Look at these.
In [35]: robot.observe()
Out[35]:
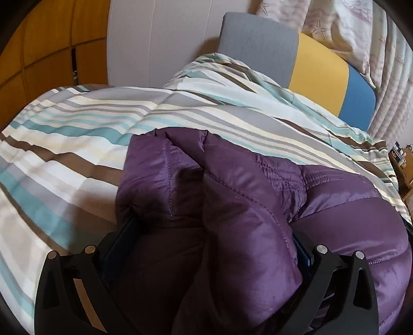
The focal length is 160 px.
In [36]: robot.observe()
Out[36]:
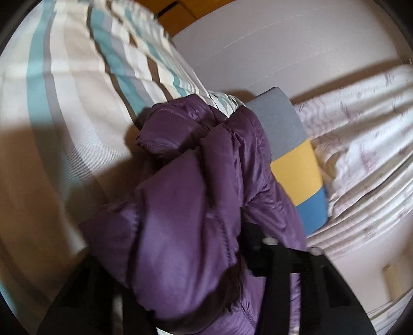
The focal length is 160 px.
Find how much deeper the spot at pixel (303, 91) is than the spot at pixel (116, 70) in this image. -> Around 83.2 centimeters.
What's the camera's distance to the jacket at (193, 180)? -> Around 10.0 centimeters.
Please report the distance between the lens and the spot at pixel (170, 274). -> Around 6.6 centimeters.
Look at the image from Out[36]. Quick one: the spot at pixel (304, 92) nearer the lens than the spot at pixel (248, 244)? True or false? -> False.
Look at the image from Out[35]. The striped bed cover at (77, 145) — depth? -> Around 14.7 centimeters.
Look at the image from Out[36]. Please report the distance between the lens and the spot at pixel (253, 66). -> Around 103.8 centimeters.
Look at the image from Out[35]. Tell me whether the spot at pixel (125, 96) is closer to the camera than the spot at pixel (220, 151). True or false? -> False.
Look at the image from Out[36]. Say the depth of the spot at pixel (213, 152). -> Around 11.2 centimeters.
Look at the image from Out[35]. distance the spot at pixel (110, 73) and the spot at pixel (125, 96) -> Around 131.9 centimeters.
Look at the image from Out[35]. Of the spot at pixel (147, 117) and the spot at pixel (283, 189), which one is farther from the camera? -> The spot at pixel (147, 117).
